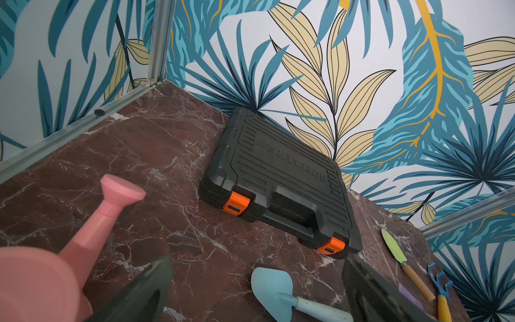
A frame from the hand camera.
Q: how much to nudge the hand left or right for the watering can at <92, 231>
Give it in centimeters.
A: 15.8 cm to the left
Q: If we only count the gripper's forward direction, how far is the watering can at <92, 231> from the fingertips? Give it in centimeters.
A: 6.3 cm
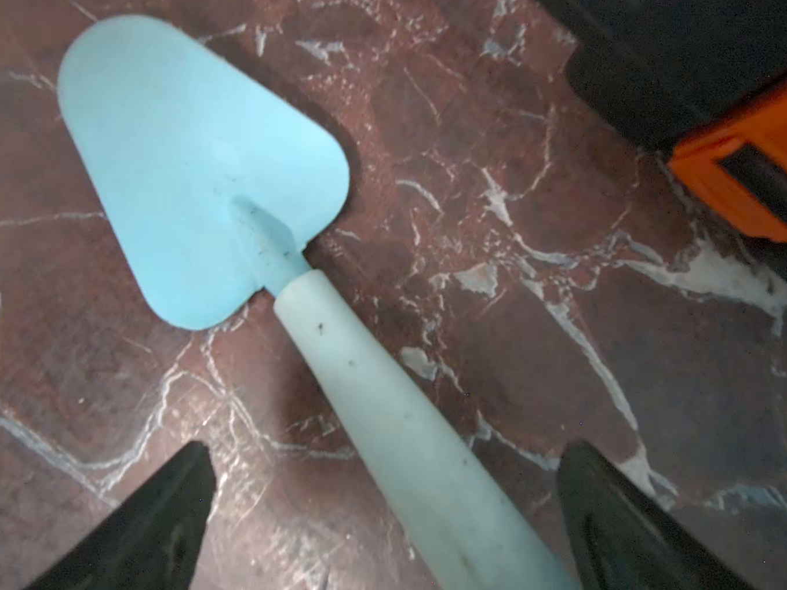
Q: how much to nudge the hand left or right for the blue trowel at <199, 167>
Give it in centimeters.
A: 6.3 cm to the left
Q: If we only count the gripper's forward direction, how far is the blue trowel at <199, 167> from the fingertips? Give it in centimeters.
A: 6.3 cm
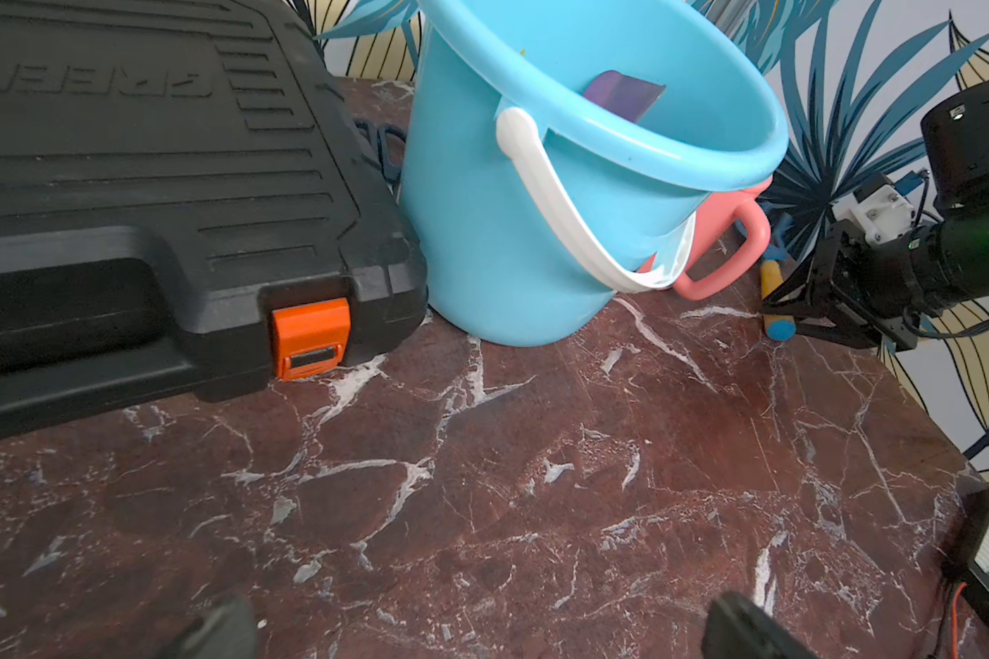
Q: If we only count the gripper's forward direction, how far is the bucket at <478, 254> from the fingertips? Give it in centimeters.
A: 20.7 cm
